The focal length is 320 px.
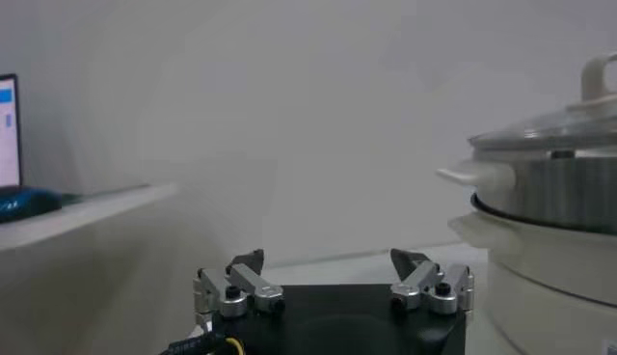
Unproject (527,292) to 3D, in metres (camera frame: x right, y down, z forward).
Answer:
(0.196, 0.101, 0.284)

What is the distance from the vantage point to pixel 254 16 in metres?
0.612

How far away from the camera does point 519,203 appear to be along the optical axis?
0.900 ft

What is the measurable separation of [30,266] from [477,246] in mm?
900

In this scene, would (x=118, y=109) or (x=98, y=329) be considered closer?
(x=118, y=109)

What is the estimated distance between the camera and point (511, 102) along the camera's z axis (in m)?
0.603

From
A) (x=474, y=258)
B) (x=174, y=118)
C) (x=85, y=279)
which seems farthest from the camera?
(x=85, y=279)

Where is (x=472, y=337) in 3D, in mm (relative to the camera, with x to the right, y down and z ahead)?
(181, 175, 352)

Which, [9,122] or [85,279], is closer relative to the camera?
[9,122]

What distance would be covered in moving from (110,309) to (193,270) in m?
0.220

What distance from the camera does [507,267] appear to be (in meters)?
0.305

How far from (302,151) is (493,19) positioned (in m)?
0.436

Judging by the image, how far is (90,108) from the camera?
25.72 inches

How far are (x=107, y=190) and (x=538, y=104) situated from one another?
2.918 feet

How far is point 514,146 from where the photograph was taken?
266 millimetres

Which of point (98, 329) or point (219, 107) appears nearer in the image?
point (219, 107)

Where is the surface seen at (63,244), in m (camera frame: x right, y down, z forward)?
(-0.552, 0.142, 0.696)

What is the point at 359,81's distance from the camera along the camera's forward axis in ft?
2.014

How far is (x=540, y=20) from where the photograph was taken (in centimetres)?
58.1

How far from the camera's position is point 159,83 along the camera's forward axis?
0.638 meters

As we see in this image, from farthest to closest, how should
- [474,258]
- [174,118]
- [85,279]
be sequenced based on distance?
[85,279]
[174,118]
[474,258]

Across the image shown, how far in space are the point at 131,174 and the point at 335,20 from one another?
0.521 m

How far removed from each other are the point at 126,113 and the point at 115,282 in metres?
0.372
